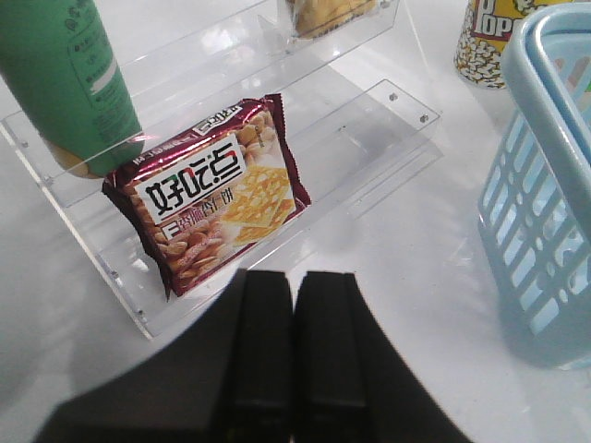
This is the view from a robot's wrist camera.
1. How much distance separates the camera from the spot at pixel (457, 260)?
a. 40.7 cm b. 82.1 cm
a
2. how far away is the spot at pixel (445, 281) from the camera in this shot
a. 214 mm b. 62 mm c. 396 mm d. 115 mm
c
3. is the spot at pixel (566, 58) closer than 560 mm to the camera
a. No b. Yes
b
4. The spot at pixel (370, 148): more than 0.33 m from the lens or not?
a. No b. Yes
b
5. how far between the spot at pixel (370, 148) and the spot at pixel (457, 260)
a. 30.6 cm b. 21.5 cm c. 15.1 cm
c
